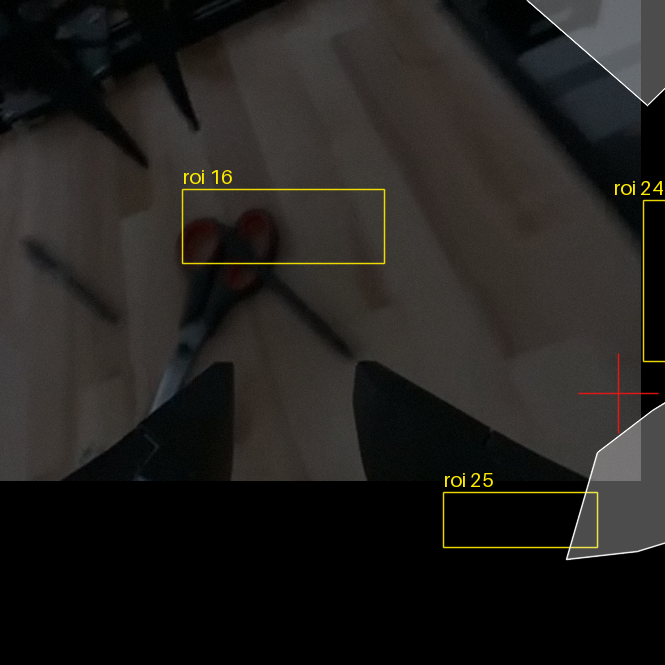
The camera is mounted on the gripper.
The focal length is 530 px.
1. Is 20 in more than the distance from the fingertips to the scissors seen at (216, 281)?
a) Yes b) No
a
